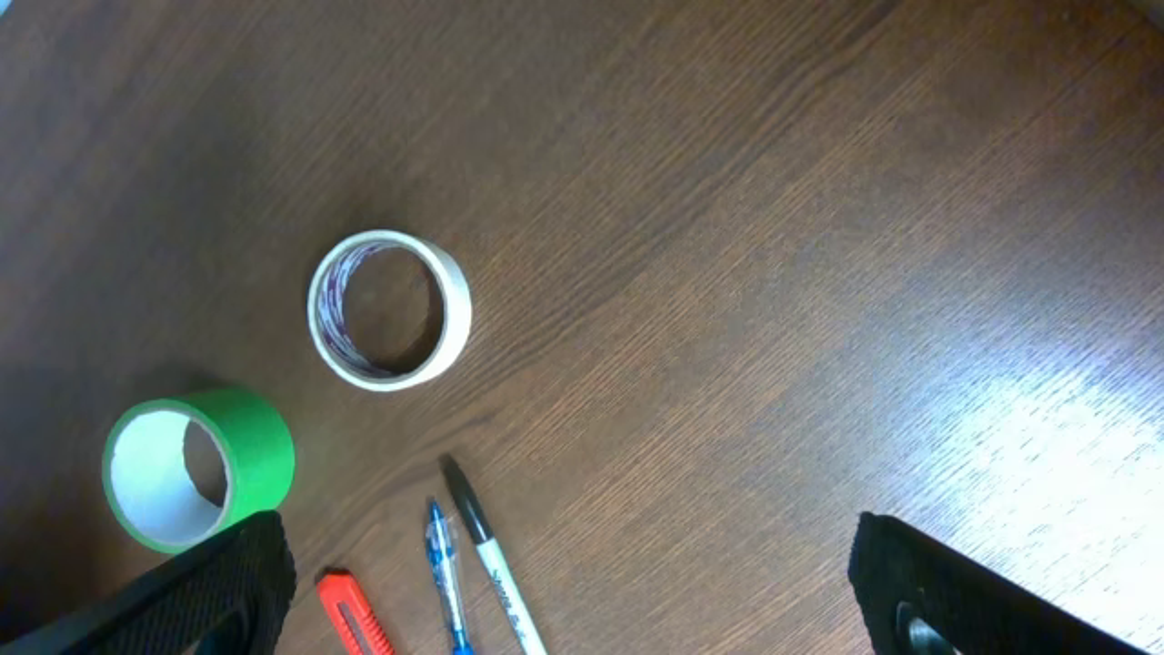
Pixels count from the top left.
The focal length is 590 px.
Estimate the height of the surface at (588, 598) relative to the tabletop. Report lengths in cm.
Its height is 0 cm.

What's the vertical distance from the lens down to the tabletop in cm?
It's 33 cm up.

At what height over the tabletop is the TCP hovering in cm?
The tips are 24 cm up.

